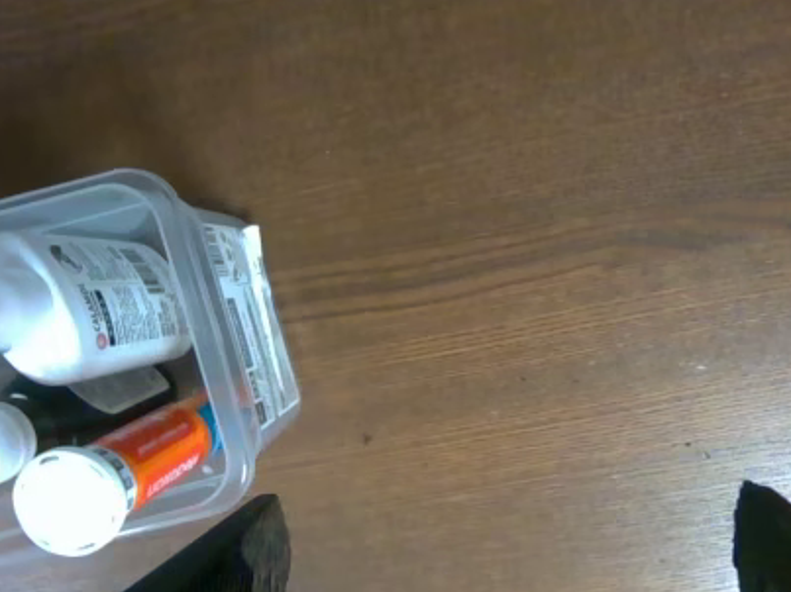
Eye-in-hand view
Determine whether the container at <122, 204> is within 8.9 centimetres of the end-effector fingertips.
Nope.
